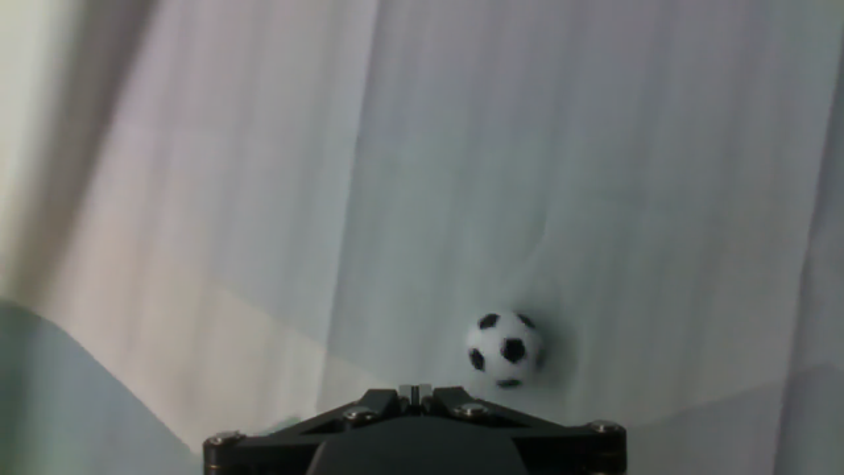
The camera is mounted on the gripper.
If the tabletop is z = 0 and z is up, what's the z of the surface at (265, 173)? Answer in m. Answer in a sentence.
It's 0.000 metres up.
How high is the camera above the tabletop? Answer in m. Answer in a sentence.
The camera is at 0.293 metres.
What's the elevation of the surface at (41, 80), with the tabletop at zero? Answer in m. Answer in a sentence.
It's 0.016 metres up.
